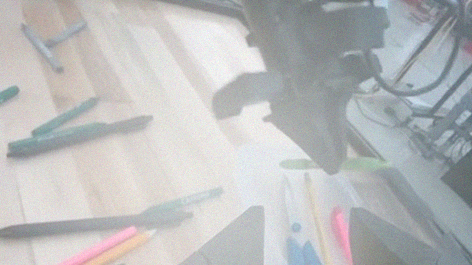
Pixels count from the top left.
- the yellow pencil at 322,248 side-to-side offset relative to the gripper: right: 3.9 cm
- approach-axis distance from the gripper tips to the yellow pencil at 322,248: 21.1 cm
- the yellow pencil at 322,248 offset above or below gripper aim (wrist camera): down: 15.5 cm
